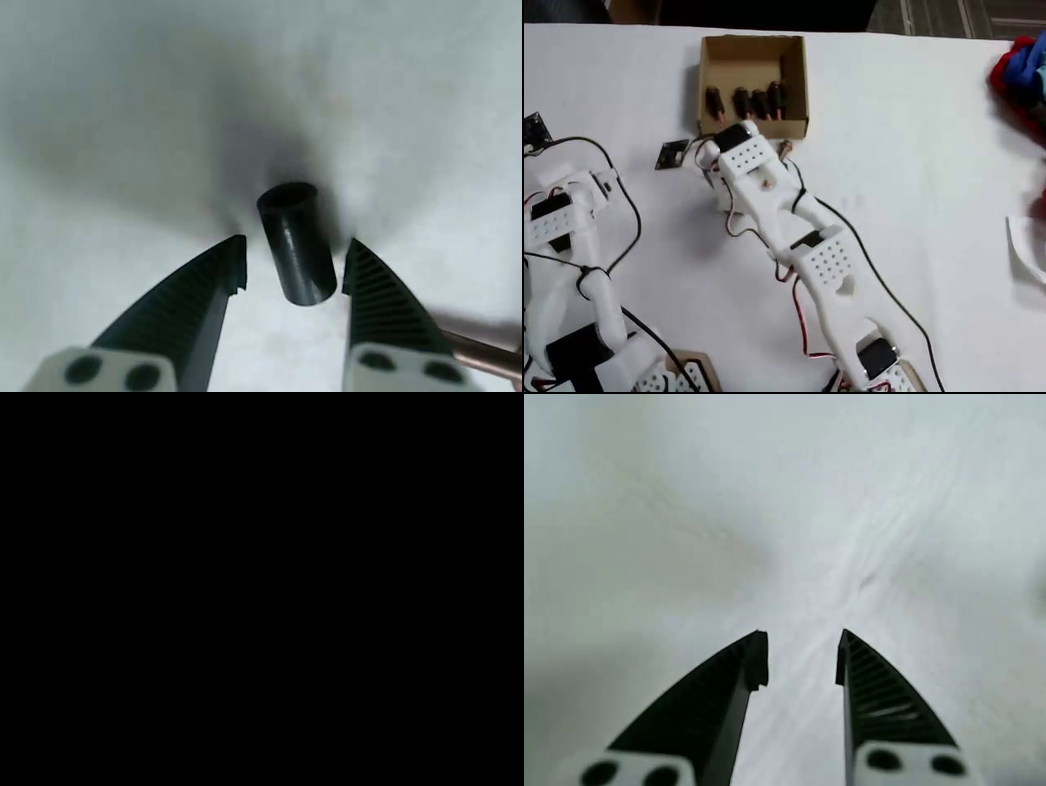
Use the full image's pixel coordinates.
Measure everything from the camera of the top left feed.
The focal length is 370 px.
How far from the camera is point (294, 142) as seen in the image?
0.109m

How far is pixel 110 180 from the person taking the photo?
0.384 ft

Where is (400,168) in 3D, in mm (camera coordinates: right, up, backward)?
(40, 9, -113)

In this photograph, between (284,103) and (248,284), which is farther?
(248,284)

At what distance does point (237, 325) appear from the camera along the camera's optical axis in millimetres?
143

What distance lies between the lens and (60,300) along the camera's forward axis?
0.139m

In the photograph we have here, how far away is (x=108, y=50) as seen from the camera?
9.9 centimetres

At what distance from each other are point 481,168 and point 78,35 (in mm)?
121

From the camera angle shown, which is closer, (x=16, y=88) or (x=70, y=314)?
(x=16, y=88)

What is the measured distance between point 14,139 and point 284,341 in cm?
11.7

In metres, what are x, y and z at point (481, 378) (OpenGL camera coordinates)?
(0.085, -0.072, -0.147)

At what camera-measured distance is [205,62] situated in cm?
9.9

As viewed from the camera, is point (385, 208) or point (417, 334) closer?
point (417, 334)

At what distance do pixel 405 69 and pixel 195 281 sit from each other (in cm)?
8.2

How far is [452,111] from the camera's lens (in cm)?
10.5

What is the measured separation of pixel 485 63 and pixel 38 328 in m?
0.180

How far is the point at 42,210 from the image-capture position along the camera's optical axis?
12.1cm
